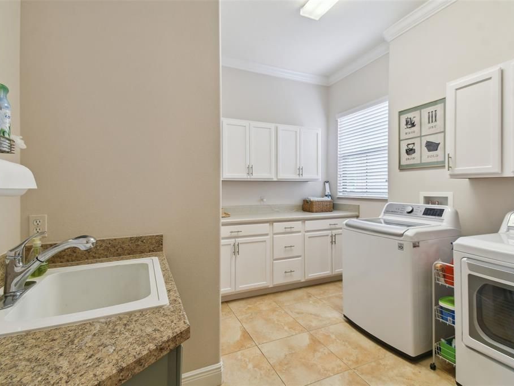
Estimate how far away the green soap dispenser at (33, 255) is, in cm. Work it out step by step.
Opposite edges: (34, 238), (40, 277)
Actual size: about 17.2 cm
Apparent size = sqrt((40 - 34)^2 + (277 - 238)^2) = 39 px
Focal length: about 250 px
Depth = focal length * actual size / apparent size = 250 * 17.2 / 39 = 110.3 cm
